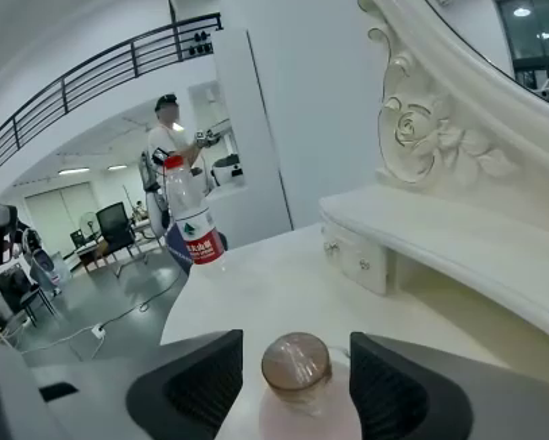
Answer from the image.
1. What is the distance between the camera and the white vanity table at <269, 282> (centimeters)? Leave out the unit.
31.5
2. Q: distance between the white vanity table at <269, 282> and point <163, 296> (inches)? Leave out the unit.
78.6
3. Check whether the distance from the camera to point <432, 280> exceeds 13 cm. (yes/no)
Yes.
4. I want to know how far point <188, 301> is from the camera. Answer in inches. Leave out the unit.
12.5
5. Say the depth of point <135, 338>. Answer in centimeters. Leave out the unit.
135.2
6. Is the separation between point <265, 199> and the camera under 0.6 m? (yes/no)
No.
